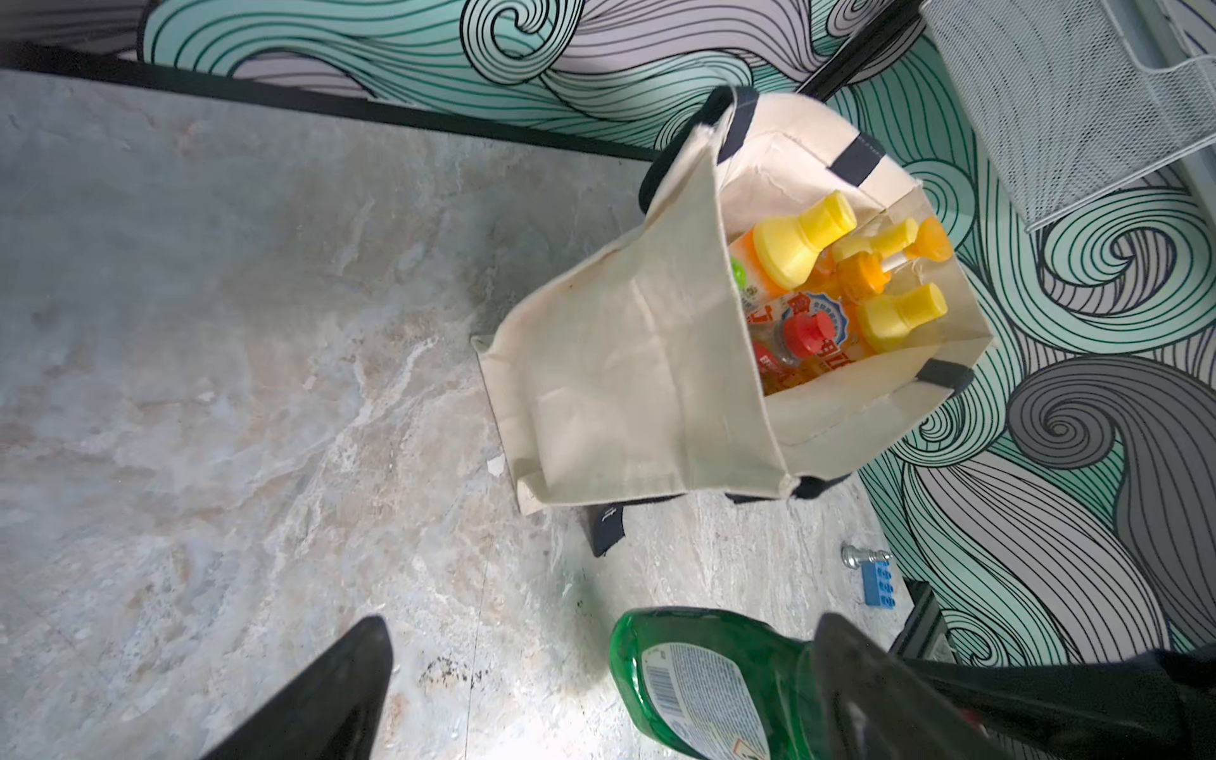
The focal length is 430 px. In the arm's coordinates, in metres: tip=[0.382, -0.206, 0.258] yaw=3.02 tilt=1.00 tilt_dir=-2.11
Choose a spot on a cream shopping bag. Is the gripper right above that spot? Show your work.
Cream shopping bag: at (624, 368)
Going straight down, the gripper lands at: (405, 599)
Offset right in the image ~ 0.065 m
Offset up in the image ~ 0.110 m
Image right, in the arm's axes = (cos(yaw), sin(yaw)) = (cos(3.02), sin(3.02)) = (-0.993, 0.121)
Image up, in the arm's axes = (-sin(yaw), cos(yaw)) = (-0.121, -0.993)
Move = offset right * image right + offset up * image up = 0.065 * (-0.993, 0.121) + 0.110 * (-0.121, -0.993) = (-0.078, -0.101) m
New position = tip + move = (0.382, -0.206) + (-0.078, -0.101) = (0.304, -0.307) m
Distance to move = sqrt((-0.078)**2 + (-0.101)**2) = 0.128 m
Lined up (within 0.02 m)? 0.128 >= 0.02, so no
